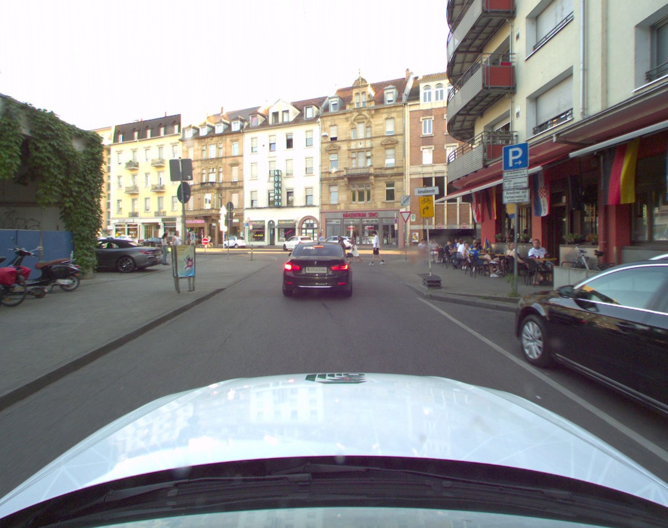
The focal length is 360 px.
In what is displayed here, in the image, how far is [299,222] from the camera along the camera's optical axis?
4688 centimetres

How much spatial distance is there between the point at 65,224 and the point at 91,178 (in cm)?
175

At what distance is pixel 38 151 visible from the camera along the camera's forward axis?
393 inches

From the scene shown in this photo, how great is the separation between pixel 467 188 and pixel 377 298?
9.98 meters

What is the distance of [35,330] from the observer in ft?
18.7

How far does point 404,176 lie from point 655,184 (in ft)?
112

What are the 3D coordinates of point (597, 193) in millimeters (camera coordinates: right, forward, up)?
(7038, 9605, 1863)

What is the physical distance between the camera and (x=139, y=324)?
623 centimetres

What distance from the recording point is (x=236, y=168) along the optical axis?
50.5 metres

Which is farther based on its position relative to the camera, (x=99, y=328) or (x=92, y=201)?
(x=92, y=201)

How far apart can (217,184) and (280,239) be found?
12928mm

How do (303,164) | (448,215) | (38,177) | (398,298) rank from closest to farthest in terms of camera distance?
1. (398,298)
2. (38,177)
3. (448,215)
4. (303,164)

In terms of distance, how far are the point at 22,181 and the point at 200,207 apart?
140 feet

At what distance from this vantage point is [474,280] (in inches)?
481

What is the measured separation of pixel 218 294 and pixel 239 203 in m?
42.5

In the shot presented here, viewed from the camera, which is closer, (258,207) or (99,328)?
(99,328)

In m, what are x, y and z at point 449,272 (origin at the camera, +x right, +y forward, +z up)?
(4.74, 14.99, -0.30)

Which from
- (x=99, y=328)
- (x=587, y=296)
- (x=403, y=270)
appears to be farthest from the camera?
(x=403, y=270)

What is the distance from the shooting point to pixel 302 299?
8.74m

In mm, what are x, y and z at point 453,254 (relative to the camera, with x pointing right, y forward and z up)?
(5366, 16295, 461)

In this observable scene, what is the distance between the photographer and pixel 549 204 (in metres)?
11.5

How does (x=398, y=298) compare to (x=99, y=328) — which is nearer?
(x=99, y=328)

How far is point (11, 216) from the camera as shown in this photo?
39.7 ft
